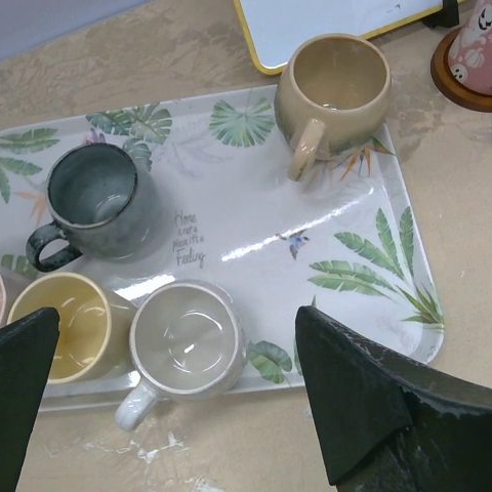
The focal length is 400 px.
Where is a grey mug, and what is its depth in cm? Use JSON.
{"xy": [105, 205], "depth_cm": 40.6}
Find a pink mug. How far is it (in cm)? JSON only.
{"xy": [485, 51], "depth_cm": 36.8}
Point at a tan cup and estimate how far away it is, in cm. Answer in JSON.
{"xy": [332, 96], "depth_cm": 40.4}
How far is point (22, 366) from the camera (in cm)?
11.6
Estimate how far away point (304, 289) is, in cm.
37.0
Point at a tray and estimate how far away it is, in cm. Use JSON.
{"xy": [330, 241], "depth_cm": 38.1}
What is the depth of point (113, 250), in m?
0.348
